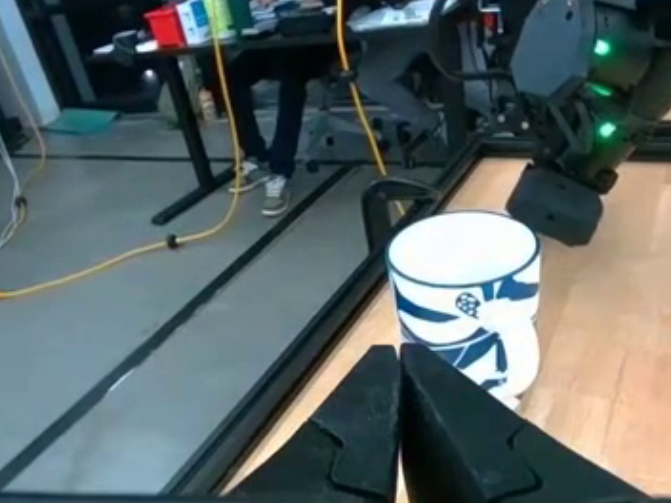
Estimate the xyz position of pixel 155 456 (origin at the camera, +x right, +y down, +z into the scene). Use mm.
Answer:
(-479, 545, 1627)

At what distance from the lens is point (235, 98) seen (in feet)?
9.363

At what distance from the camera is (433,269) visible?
1.105ft

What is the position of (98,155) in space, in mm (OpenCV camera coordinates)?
(-1612, -653, 4218)

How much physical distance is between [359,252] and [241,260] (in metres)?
0.483

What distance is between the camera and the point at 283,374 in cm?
42.3

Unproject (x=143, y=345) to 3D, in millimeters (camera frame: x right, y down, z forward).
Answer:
(-648, 320, 2085)

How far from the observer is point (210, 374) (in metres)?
1.893

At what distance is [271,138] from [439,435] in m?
3.248

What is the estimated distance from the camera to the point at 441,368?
9.3 cm

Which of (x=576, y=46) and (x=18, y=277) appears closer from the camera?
(x=576, y=46)

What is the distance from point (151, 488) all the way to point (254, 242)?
128.1cm

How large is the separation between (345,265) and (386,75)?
1083 millimetres

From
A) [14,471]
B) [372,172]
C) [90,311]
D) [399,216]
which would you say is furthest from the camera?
[372,172]

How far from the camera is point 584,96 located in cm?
39.9

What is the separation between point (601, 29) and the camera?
0.367 meters

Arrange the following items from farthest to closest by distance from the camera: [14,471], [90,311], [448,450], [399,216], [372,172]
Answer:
[372,172], [90,311], [14,471], [399,216], [448,450]

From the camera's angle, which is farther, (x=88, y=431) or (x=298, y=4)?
(x=298, y=4)

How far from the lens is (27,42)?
4497mm

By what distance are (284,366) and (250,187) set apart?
2812 mm

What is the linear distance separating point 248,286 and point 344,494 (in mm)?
2299

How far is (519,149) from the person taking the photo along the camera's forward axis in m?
0.714
